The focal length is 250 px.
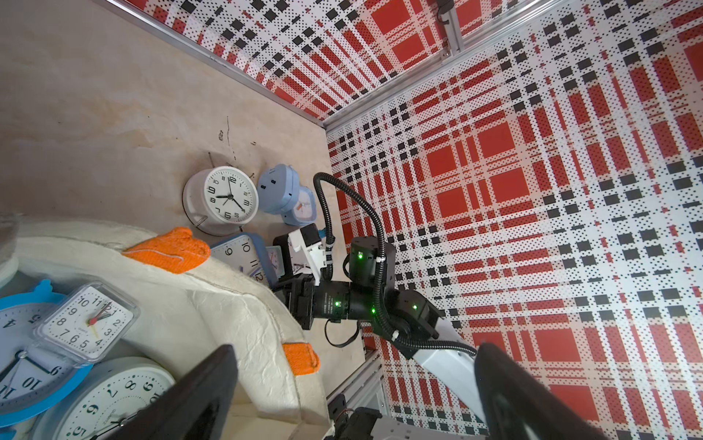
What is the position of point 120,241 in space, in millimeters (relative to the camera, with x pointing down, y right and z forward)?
(15, -155, 162)

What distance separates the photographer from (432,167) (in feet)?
2.361

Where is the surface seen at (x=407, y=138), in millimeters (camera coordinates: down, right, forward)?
(-226, 161, 762)

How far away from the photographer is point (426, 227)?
724 mm

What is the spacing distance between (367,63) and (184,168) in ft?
1.734

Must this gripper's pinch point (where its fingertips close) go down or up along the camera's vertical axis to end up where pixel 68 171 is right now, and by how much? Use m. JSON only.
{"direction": "up", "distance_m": 0.103}

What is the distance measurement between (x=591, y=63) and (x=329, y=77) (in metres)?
0.625

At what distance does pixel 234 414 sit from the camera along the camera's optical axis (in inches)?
11.01

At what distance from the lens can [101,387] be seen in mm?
256

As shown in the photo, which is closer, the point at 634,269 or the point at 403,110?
the point at 634,269

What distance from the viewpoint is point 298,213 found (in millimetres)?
601

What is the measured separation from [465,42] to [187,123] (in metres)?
0.693

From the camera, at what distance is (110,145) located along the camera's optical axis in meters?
0.348

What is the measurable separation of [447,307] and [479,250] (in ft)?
0.570

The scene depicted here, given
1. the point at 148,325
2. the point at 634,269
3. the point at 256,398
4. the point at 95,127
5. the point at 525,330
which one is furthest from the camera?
the point at 525,330

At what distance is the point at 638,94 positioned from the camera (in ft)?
1.668

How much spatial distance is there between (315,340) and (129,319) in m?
0.387

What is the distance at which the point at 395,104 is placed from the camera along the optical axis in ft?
2.575

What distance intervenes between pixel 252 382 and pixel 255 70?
0.658m

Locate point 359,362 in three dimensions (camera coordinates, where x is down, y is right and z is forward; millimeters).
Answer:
(389, 12, 705)

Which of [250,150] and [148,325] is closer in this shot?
[148,325]

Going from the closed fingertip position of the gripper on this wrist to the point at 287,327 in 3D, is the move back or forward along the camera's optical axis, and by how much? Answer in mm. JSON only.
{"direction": "forward", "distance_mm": 173}

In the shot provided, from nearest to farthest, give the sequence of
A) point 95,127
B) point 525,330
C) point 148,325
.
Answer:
point 148,325 → point 95,127 → point 525,330

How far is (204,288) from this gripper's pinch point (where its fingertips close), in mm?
179

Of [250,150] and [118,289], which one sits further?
[250,150]

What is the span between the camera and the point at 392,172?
2.570ft

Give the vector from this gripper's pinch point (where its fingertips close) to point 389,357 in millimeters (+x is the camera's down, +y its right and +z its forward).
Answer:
(362, 108, 679)
